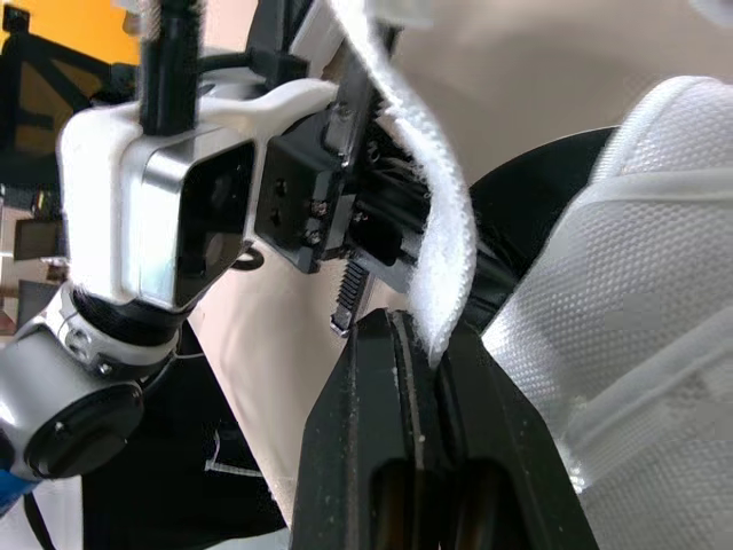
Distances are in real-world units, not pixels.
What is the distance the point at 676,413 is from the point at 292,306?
0.681 feet

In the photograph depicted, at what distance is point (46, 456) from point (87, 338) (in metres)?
0.06

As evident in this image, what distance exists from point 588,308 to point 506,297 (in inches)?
0.86

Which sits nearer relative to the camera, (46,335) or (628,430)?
(628,430)

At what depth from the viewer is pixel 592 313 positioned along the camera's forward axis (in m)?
0.10

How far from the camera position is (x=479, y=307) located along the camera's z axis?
0.12 m

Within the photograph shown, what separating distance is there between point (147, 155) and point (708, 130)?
120 mm

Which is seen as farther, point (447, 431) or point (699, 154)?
point (699, 154)

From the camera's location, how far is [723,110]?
9.1 centimetres

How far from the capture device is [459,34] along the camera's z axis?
0.568ft

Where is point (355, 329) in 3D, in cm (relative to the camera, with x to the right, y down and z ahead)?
(-0.2, 0.9, 7.8)

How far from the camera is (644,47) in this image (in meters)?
0.12

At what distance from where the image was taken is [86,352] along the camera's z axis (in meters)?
0.22

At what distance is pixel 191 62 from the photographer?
0.329ft

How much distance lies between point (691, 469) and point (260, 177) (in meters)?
0.13

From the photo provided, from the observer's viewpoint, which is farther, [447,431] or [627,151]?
[627,151]

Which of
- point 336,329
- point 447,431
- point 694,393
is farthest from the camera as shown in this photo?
point 336,329

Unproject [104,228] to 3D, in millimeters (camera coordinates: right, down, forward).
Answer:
(-60, -11, 101)

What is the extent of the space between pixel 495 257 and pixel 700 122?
5.4cm

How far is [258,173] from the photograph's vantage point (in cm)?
13.9

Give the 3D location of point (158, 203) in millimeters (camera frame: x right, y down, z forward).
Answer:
(-46, -16, 98)

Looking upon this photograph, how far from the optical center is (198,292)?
122 mm

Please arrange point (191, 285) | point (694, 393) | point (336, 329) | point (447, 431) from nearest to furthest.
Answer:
1. point (447, 431)
2. point (694, 393)
3. point (191, 285)
4. point (336, 329)
